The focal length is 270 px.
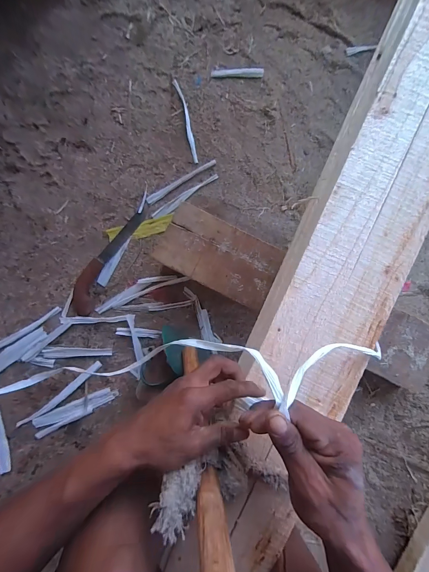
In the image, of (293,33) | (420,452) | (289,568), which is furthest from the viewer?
(293,33)

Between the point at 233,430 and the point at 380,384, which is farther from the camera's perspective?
the point at 380,384

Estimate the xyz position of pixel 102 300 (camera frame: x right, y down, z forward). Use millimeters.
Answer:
(-249, 31, 601)

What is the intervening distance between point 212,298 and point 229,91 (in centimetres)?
46.3

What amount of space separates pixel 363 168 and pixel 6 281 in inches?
28.54

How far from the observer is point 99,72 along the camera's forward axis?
608 millimetres

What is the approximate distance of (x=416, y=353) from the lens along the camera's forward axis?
1.578 feet

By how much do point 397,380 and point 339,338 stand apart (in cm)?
26.0

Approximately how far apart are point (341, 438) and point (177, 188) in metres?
0.55

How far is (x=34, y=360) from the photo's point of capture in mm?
577

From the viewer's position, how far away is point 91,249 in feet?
1.98

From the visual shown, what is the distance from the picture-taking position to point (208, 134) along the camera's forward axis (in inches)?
23.45

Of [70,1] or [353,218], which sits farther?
[70,1]

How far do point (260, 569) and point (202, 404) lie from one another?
23.4 centimetres

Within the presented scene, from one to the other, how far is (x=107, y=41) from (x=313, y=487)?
0.87 meters

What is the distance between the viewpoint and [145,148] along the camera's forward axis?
0.61 m

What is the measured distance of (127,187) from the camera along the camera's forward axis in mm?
604

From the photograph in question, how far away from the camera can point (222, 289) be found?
495 millimetres

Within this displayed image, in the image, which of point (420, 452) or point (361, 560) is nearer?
point (361, 560)

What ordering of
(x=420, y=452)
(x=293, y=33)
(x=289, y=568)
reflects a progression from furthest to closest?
(x=293, y=33)
(x=420, y=452)
(x=289, y=568)

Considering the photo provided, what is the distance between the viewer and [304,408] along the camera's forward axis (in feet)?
0.78

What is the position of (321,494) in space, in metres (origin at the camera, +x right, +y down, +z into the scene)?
(0.079, 0.155, 0.200)

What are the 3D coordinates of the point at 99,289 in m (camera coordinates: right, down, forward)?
(-0.258, 0.009, 0.603)
